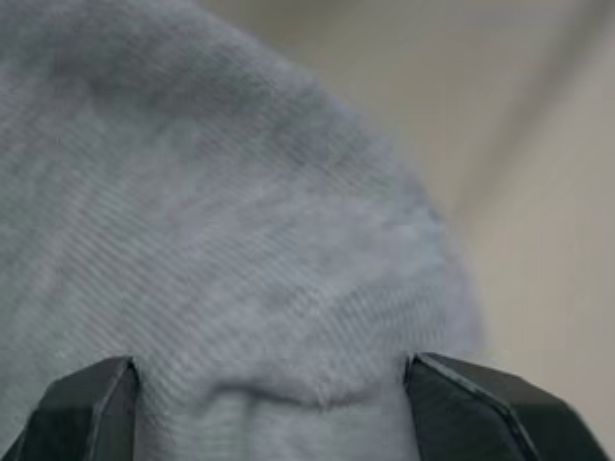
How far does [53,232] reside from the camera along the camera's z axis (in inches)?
3.99

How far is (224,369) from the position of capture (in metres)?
0.095

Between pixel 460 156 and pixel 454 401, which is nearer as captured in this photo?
pixel 454 401

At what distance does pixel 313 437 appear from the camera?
94 millimetres

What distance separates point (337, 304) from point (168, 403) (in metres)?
0.025

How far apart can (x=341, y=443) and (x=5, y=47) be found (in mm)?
66

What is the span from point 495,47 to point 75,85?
0.234 ft

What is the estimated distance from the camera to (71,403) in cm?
7.7

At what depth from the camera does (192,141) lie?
109 mm

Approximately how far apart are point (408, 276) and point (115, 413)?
4.4cm

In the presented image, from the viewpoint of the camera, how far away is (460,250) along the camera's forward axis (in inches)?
4.48

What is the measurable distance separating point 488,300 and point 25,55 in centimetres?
6.9

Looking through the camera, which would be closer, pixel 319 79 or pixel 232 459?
pixel 232 459

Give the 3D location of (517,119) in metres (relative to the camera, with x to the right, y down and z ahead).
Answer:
(0.032, -0.017, 0.131)

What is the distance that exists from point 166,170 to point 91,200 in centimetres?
1.1

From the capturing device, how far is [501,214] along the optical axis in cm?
11.9

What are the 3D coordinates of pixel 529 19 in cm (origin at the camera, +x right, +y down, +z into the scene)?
(3.7, -3.5, 14.6)

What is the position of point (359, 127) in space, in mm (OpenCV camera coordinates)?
(7, -14, 117)

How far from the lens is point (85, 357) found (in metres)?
0.098

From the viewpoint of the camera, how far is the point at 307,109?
113mm
